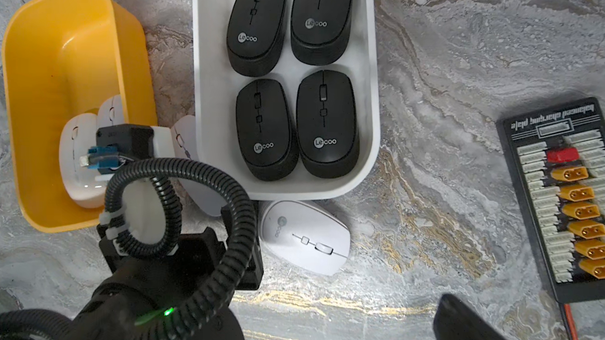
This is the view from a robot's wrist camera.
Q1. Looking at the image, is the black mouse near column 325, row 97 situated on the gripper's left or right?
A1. right

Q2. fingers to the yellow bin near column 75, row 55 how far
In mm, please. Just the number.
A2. 446

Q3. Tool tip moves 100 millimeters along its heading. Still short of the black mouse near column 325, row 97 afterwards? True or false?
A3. true

